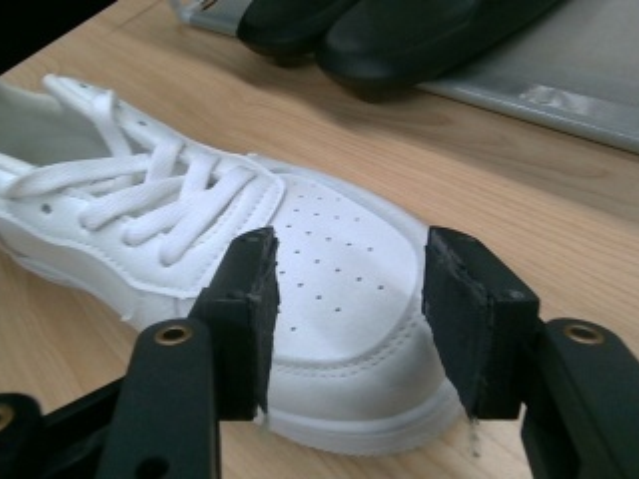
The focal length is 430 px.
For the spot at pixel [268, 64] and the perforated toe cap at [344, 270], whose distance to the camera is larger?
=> the spot at pixel [268, 64]
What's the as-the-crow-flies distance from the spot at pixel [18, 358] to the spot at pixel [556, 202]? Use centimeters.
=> 27.9 centimeters
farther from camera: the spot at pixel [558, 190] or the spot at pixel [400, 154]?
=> the spot at pixel [400, 154]
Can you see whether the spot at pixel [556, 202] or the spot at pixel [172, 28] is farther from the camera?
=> the spot at pixel [172, 28]
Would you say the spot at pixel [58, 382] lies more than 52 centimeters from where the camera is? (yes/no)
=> no
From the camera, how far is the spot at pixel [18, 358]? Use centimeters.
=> 22.5 centimeters
